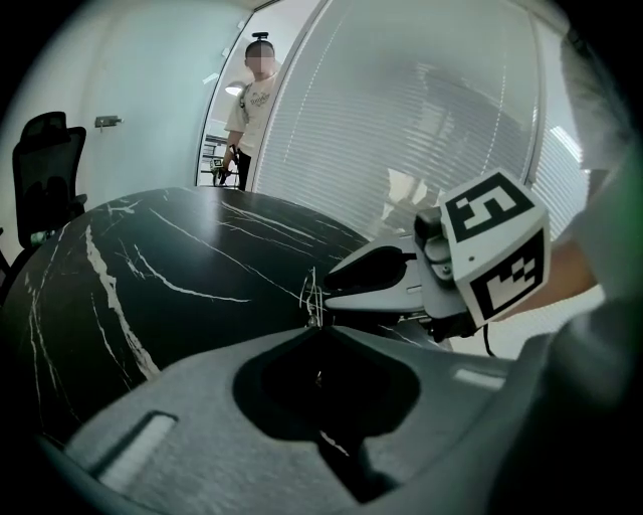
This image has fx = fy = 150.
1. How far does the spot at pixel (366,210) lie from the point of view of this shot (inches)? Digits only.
21.6
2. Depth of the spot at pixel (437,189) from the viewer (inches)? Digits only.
16.3
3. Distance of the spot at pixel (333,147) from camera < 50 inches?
yes
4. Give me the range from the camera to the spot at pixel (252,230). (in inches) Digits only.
11.6
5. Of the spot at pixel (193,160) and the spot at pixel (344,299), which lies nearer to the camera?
spot at pixel (344,299)
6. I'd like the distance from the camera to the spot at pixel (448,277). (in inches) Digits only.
3.4
